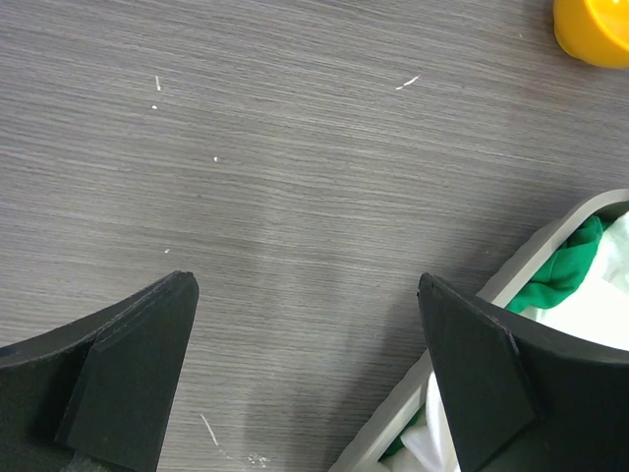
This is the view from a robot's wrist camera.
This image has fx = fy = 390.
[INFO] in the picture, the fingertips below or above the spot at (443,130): below
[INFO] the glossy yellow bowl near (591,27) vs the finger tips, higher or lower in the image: higher
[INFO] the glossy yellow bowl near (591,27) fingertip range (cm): 29
